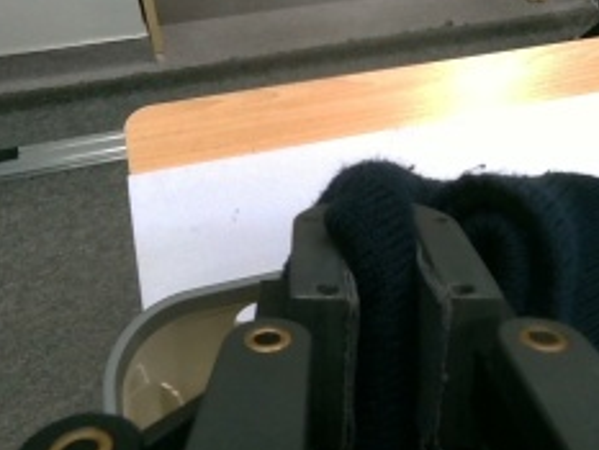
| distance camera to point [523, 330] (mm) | 72 |
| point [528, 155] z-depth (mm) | 418 |
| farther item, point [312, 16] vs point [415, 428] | point [312, 16] |
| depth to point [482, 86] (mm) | 500 |
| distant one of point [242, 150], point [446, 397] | point [242, 150] |
